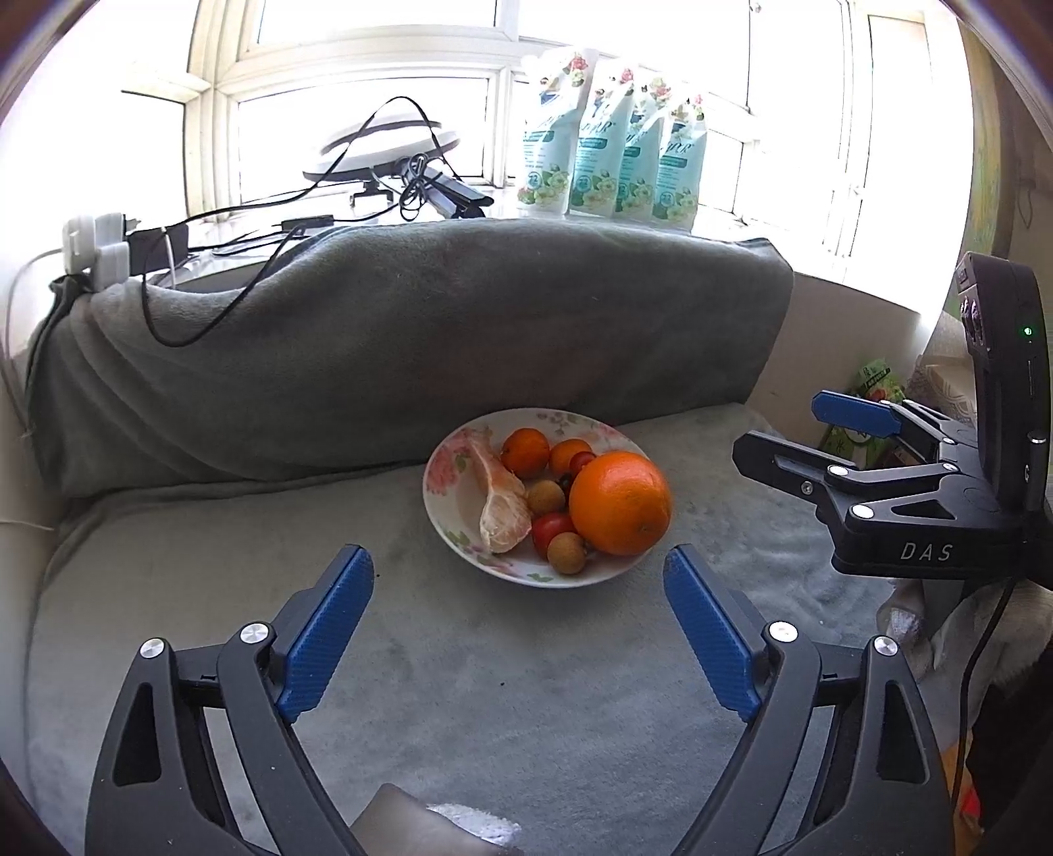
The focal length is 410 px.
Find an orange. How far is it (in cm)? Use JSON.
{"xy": [620, 502], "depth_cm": 21.8}
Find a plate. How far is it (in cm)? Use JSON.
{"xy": [439, 475], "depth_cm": 29.6}
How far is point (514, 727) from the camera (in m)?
0.18
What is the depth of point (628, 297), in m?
0.31
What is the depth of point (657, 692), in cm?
19.4
